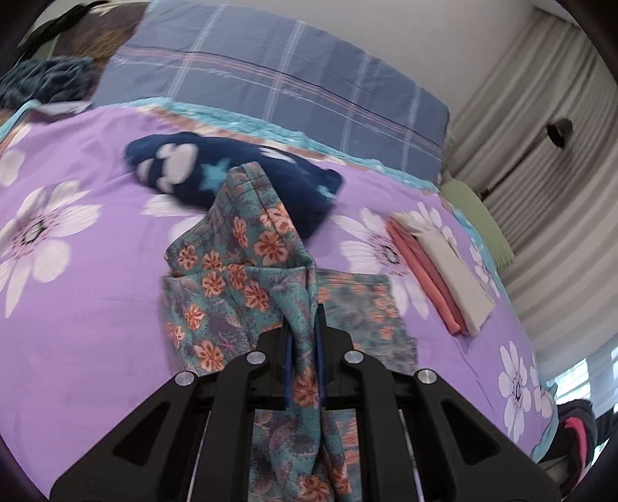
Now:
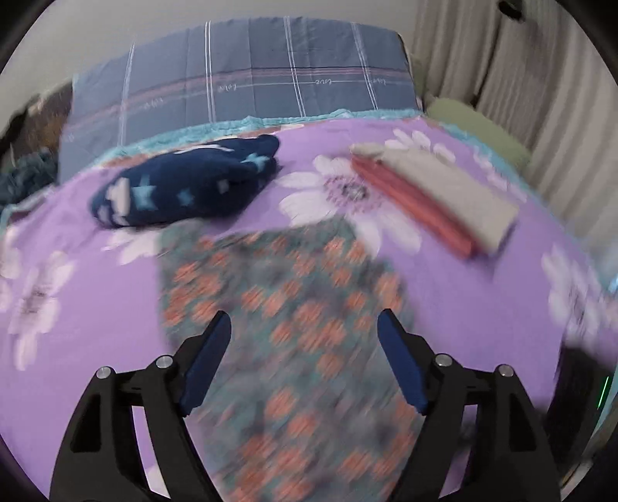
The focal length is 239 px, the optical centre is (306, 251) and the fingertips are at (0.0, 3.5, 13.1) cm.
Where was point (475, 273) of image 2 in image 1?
[457, 345]
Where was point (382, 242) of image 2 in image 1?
[407, 305]
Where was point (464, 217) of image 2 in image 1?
[462, 302]
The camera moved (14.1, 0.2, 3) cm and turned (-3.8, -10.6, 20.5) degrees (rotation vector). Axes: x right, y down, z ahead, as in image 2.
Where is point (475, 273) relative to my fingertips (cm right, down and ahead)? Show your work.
Match in image 1: (457, 345)
Lens distortion: too large to triangulate
Estimated depth ≈ 25.4 cm
Right of the camera ≈ 22.1 cm
Down from the camera ≈ 2.9 cm
Offset = (right, down, depth) − fingertips = (22.1, 2.9, 25.4) − (0.0, 3.5, 13.1) = (22.1, -0.6, 12.3) cm
Would closing now pinch that exact spot? no
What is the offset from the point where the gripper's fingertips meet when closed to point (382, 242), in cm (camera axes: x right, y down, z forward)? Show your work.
Match in image 1: (407, 305)
Lens distortion: too large to triangulate
Estimated depth ≈ 27.8 cm
Right of the camera ≈ 9.2 cm
Down from the camera ≈ -1.1 cm
Offset = (right, down, depth) − fingertips = (9.2, -1.1, 27.8) − (0.0, 3.5, 13.1) = (9.2, -4.6, 14.7) cm
Would closing now pinch that exact spot? no
